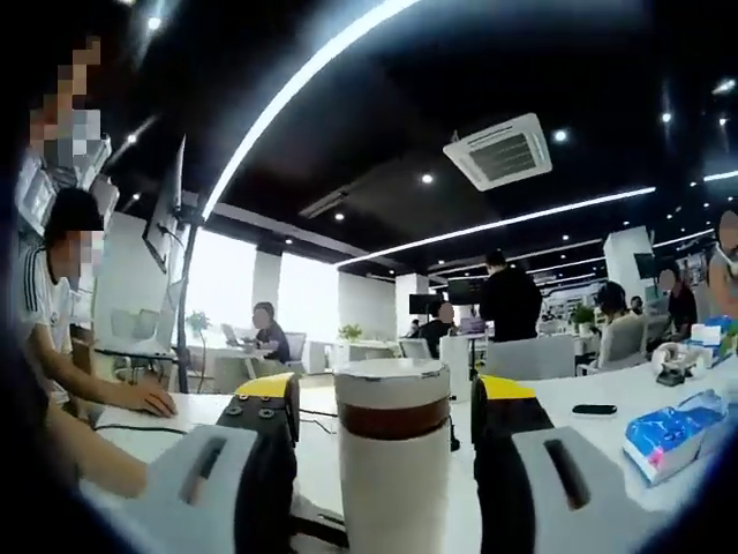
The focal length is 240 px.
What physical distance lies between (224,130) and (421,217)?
330.9cm

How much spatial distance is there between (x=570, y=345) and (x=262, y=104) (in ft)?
9.586

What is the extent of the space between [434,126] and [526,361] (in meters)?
2.314

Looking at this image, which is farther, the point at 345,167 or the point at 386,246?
the point at 386,246

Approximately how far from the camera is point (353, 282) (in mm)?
6073

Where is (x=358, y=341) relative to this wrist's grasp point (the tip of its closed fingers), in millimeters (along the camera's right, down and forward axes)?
(-439, 1246, 4154)

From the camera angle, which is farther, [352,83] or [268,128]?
[268,128]

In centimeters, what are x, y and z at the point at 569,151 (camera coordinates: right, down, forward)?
(236.1, -148.0, 212.5)

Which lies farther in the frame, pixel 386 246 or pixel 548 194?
pixel 386 246

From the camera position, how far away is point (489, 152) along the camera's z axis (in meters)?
2.088

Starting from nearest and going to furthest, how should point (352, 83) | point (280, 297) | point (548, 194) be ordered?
point (352, 83)
point (548, 194)
point (280, 297)

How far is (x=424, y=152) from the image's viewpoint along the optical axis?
2.616 metres

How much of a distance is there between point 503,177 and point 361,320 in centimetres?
463.5

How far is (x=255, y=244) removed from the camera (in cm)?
437.4

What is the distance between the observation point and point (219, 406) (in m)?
0.451

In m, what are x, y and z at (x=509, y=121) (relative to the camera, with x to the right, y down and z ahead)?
(1.141, -1.321, 1.674)

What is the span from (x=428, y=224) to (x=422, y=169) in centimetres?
153.6

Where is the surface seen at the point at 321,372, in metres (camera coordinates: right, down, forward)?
(-1.150, 1.957, 4.249)

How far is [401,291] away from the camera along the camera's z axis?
6.497m

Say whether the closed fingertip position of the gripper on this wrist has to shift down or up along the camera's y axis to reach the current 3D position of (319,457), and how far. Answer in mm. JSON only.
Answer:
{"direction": "down", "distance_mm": 268}

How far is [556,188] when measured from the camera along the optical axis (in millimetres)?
2876

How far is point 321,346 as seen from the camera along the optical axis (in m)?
4.420

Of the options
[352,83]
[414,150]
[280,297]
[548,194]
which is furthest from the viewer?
[280,297]

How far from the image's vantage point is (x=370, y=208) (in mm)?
3857

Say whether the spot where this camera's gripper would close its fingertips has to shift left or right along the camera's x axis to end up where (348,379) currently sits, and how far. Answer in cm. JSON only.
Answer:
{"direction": "left", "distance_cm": 2.6}

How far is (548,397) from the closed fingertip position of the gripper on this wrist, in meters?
0.679

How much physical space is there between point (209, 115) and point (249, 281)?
311.5 centimetres
